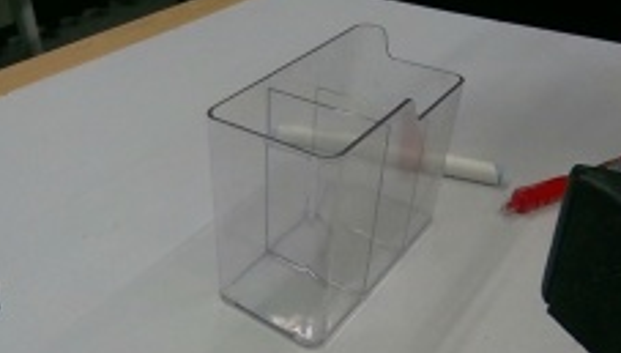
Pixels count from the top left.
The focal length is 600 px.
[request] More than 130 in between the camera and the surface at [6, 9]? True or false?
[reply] False.
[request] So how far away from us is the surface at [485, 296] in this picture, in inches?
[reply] That's 12.0 in.
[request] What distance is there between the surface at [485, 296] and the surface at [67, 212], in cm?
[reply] Approximately 24.1 cm.
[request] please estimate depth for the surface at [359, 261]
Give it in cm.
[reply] The depth is 27.1 cm.
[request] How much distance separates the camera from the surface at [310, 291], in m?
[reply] Estimated at 0.253 m.
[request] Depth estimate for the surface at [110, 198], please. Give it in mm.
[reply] Maybe 360 mm.
